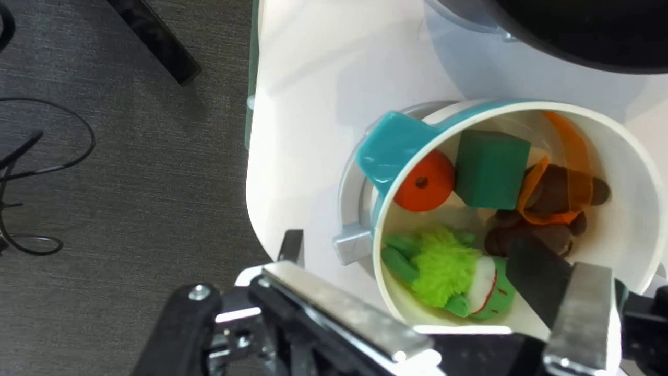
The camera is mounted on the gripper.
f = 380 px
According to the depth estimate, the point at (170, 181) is 1.08 meters from the camera.
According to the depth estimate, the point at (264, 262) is 1.18 meters from the camera.
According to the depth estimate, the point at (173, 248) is 1.15 meters from the camera.
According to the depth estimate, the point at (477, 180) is 0.20 meters from the camera.
